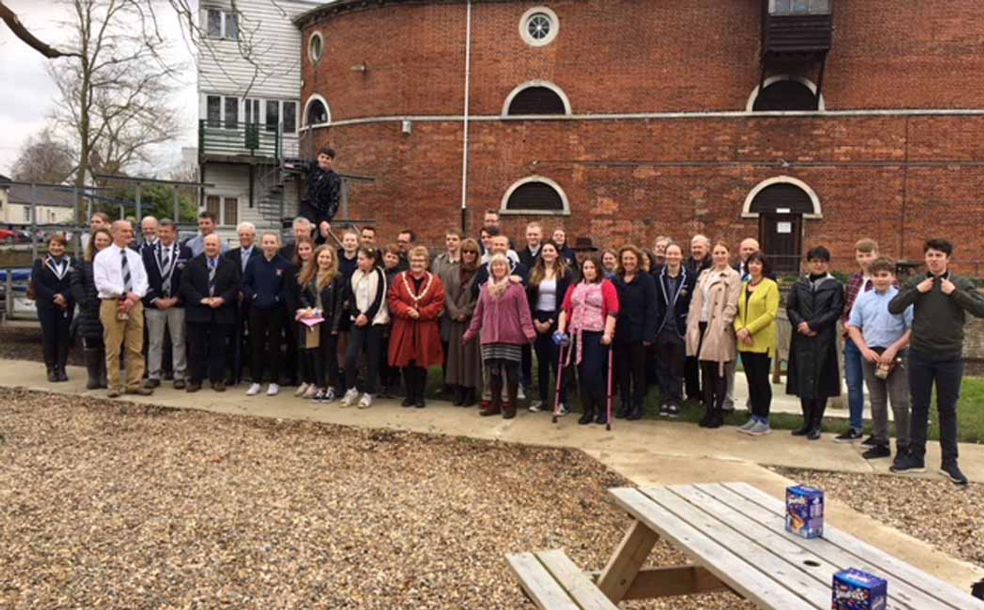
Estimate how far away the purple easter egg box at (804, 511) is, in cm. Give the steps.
Opposite edges: (805, 485), (805, 538)
Real size ≈ 23.0 cm
Size in pixels = 538 - 485 = 53 px
Focal length ≈ 770 px
Distance from the camera = focal length · real size / size in pixels = 770 · 23.0 / 53 = 334.2 cm
